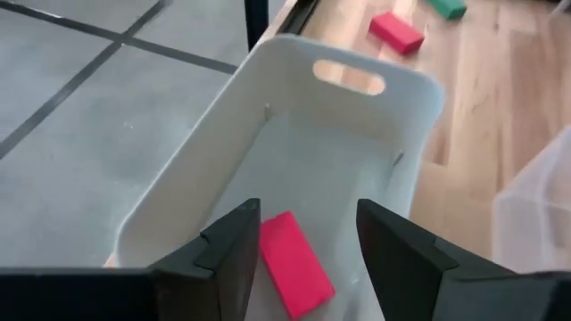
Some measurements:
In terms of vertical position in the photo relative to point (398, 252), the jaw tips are further up.
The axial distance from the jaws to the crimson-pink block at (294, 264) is 5.0cm.
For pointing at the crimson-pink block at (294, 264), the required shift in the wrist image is down.
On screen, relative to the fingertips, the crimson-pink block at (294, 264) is lower.
